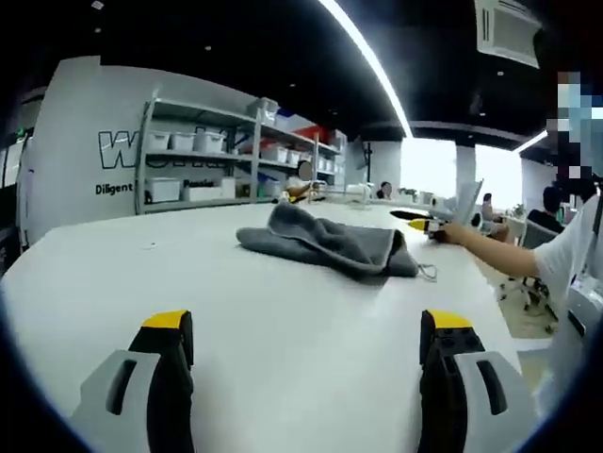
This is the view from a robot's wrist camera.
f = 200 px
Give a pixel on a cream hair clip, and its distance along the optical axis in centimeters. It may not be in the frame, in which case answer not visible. not visible
